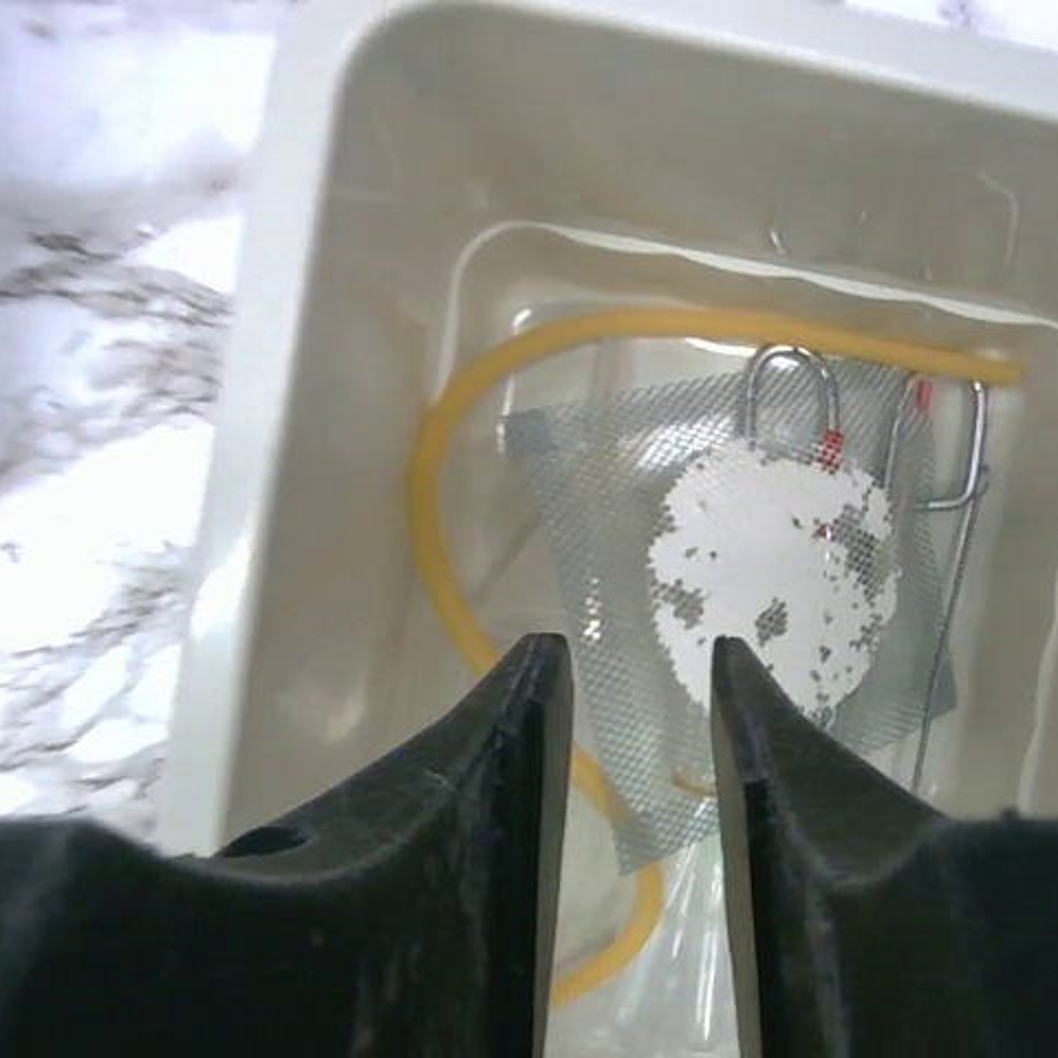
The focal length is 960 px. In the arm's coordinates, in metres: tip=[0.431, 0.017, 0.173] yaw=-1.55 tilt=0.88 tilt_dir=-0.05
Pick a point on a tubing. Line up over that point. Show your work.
Tubing: at (704, 325)
Going straight down, the gripper lands at: (619, 600)
Offset right in the picture ≈ 0.026 m
Offset up in the picture ≈ 0.083 m
Picture right, in the arm's axes = (cos(yaw), sin(yaw)) = (cos(-1.55), sin(-1.55)) = (0.021, -1.000)
Picture up, in the arm's axes = (-sin(yaw), cos(yaw)) = (1.000, 0.021)
Move = offset right · picture right + offset up · picture up = 0.026 · (0.021, -1.000) + 0.083 · (1.000, 0.021) = (0.084, -0.024) m
Target = tip + move = (0.431, 0.017) + (0.084, -0.024) = (0.515, -0.007) m
Length of the move = √(0.084² + (-0.024)²) = 0.087 m
Lined up before moving (within 0.02 m)? 0.087 ≥ 0.02, so no
